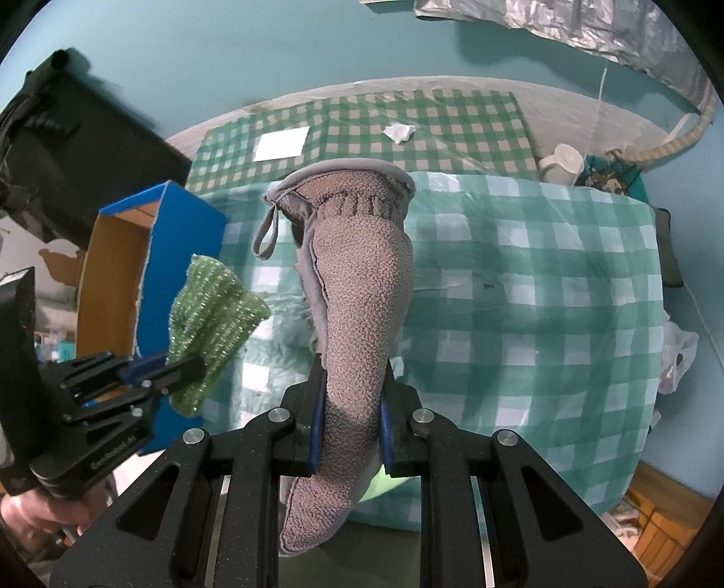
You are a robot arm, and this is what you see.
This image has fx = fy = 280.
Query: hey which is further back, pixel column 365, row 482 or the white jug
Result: the white jug
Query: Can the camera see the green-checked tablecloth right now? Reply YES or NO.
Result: YES
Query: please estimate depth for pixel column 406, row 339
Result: 26.1 cm
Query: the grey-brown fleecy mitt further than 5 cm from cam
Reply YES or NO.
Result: YES
